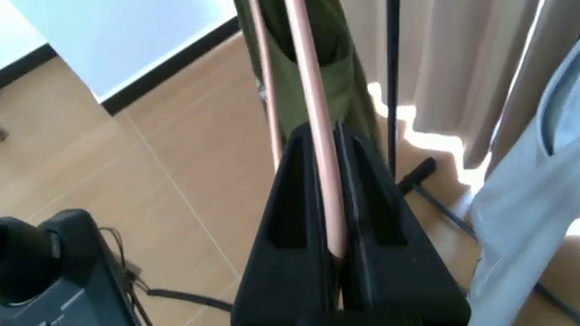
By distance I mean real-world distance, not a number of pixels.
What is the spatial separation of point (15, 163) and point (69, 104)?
1.222 feet

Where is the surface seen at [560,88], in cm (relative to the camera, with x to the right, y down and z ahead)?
(22.8, -6.3, 30.2)

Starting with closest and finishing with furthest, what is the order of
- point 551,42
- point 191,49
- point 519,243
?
point 519,243, point 551,42, point 191,49

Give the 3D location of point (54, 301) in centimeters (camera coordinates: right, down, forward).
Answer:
(-27.2, 16.1, 43.9)

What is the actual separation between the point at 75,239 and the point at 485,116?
0.847 metres

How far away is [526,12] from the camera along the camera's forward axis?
60.5 centimetres

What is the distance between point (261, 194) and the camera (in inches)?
50.89

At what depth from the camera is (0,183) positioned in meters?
1.766

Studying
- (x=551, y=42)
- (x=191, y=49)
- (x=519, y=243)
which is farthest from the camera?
(x=191, y=49)

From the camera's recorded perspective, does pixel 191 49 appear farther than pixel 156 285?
Yes

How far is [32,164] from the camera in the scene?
176.4 centimetres

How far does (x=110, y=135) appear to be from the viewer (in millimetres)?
1692

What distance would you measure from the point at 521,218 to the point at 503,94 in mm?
508

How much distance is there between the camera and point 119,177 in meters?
1.543

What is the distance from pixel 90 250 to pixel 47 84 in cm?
202.0

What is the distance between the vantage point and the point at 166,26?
168.8 cm

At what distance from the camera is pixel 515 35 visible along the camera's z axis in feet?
2.122

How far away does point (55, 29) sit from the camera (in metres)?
1.444

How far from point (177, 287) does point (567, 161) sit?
46.00 inches

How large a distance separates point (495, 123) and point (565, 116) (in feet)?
2.098

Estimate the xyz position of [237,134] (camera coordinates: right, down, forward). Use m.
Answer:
(-0.203, -0.110, 1.449)

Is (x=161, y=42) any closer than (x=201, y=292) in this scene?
No

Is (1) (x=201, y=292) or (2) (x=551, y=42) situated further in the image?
(1) (x=201, y=292)
